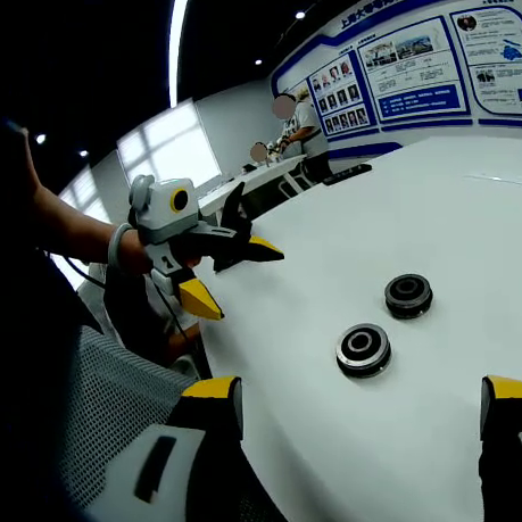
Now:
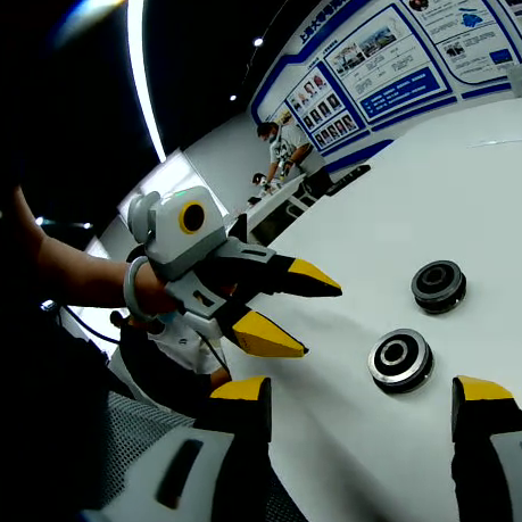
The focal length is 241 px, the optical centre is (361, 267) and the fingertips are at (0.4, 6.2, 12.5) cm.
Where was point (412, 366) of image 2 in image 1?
[373, 356]
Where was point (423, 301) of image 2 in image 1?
[392, 305]
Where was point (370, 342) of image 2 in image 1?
[340, 329]
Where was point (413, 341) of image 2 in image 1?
[377, 336]
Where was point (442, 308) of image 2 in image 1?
[407, 315]
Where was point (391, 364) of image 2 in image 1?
[356, 351]
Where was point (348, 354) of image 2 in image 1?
[318, 334]
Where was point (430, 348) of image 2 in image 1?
[390, 345]
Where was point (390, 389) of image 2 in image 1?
[350, 372]
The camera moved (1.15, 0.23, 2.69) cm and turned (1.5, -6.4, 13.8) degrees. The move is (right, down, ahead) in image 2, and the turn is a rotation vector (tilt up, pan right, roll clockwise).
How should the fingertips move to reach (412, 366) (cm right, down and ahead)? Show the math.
Same point in image 1: (373, 356)
Lens distortion: too large to triangulate
Depth by eye ≈ 13.2 cm
Right of the camera ≈ 3.0 cm
Down from the camera ≈ 5.9 cm
Offset = (right, down, depth) − fingertips = (3.0, 5.9, 13.2) − (0.4, 6.2, 12.5) = (2.6, -0.3, 0.7) cm
Between the fingers? maybe
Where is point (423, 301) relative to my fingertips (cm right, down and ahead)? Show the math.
Same point in image 1: (392, 305)
Lens distortion: small
With the camera's turn undone = (392, 305) rotated by (-1.5, 6.4, -13.8) degrees = (429, 300)
Shift in x = 429 − 423 = 6 px, too small to triangulate
Depth by eye ≈ 17.2 cm
Right of the camera ≈ 4.6 cm
Down from the camera ≈ 2.6 cm
Offset = (right, down, depth) − fingertips = (4.6, 2.6, 17.2) − (0.4, 6.2, 12.5) = (4.2, -3.6, 4.7) cm
Between the fingers? no
